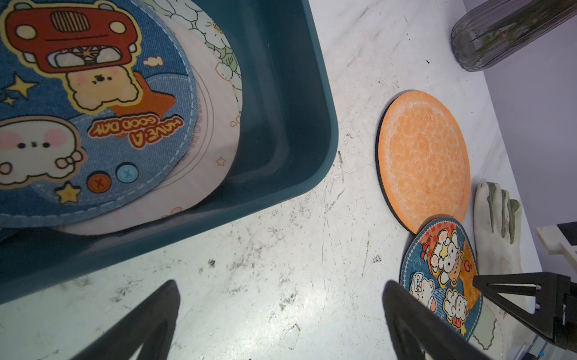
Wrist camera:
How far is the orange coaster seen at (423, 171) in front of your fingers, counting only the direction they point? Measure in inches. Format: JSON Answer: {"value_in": 8.4}
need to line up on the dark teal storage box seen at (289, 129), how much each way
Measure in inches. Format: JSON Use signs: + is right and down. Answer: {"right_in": 0.2, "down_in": -1.4}
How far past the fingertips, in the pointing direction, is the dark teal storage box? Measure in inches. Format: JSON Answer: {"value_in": 5.9}
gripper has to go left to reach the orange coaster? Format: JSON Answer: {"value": false}
